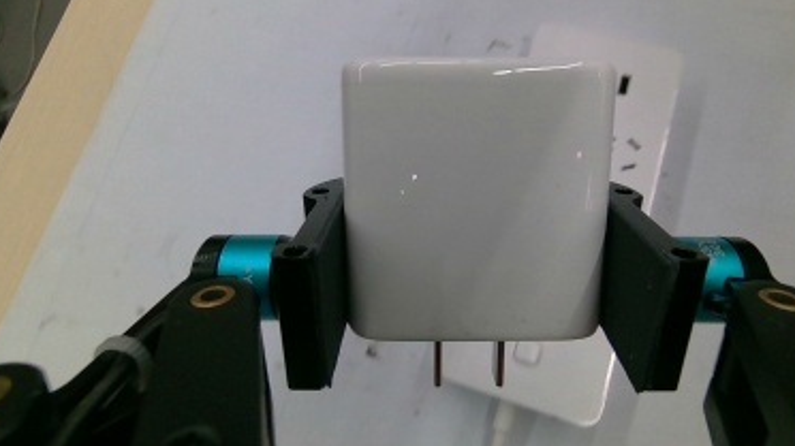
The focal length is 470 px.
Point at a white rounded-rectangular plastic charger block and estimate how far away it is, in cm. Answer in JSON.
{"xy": [477, 135], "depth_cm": 8.7}
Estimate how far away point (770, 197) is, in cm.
27.0
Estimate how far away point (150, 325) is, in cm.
7.1
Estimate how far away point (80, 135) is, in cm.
34.4
